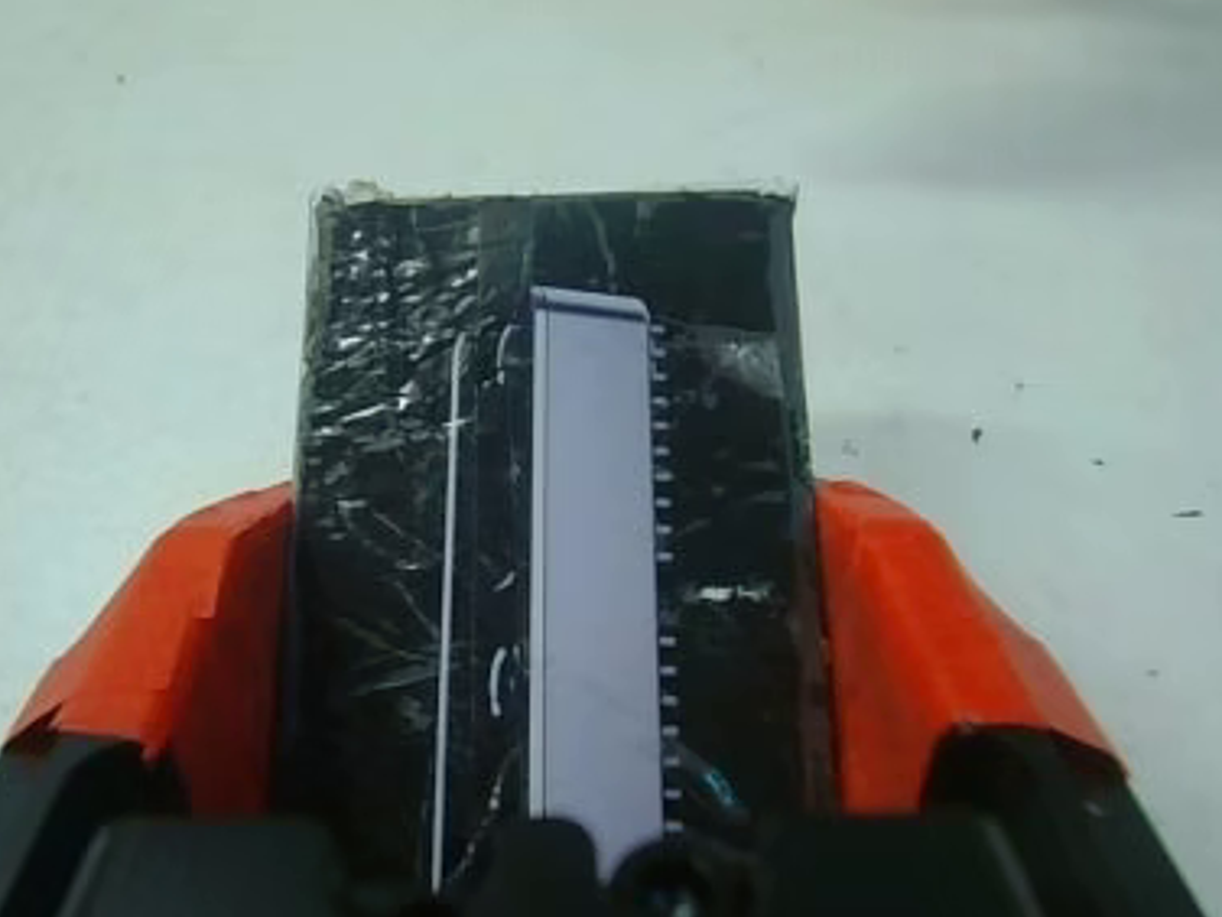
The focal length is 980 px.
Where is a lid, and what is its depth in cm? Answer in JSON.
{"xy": [547, 404], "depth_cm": 11.4}
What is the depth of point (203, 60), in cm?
22.6
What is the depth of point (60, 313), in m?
0.184
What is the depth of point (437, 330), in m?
0.119
